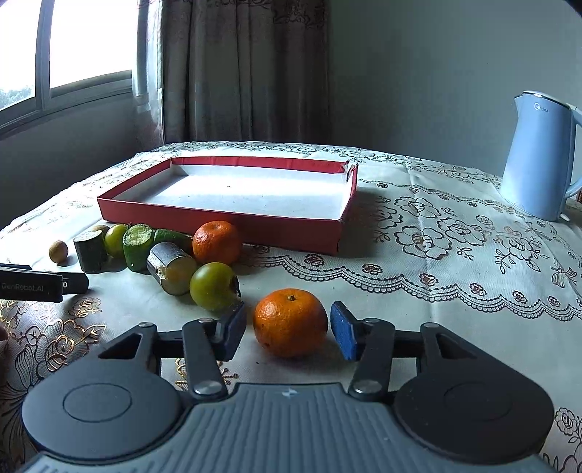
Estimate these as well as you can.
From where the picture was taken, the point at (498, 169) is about 83.9 cm away.
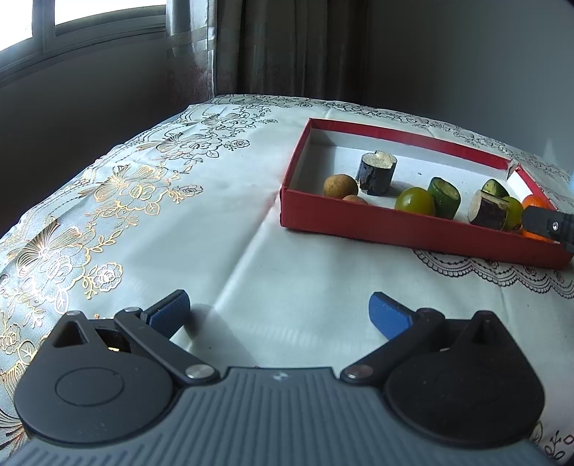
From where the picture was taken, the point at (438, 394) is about 4.7 cm away.
